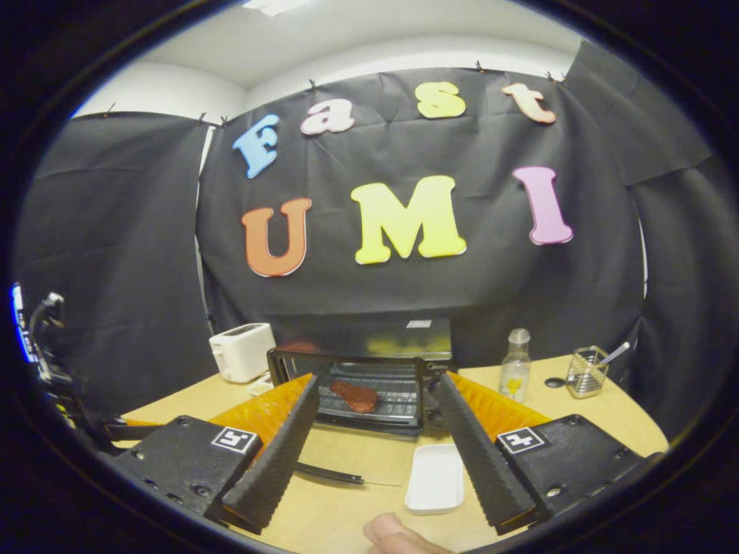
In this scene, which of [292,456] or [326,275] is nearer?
[292,456]

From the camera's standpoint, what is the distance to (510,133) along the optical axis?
635 millimetres

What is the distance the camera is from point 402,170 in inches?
29.81

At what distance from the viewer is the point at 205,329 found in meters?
0.881

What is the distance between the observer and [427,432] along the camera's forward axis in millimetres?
373

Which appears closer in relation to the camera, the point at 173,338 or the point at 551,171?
the point at 551,171

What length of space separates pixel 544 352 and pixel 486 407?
2.527ft

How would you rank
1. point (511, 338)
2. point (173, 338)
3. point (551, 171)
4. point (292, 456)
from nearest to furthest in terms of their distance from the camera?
point (292, 456) → point (511, 338) → point (551, 171) → point (173, 338)

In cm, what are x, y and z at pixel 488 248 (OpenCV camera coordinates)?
(36.1, -9.9, 68.8)

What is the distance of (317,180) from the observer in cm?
83.2

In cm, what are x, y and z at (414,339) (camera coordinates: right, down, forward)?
(8.4, 13.4, 44.5)

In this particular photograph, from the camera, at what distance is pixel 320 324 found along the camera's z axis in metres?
0.823

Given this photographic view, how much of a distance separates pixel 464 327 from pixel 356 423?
0.473 meters

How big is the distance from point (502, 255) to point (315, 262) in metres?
0.606

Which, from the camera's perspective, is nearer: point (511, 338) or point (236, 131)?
point (511, 338)

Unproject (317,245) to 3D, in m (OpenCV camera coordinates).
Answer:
(-0.178, -0.124, 0.826)

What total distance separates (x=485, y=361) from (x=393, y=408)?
1.371 feet

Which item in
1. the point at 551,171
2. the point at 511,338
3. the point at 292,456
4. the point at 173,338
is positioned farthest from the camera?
the point at 173,338

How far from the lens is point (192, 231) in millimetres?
855

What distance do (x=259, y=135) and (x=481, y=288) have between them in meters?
1.150

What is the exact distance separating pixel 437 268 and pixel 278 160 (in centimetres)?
79.1

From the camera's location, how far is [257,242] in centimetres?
86.8

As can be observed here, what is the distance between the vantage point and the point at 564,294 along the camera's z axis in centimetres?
61.2
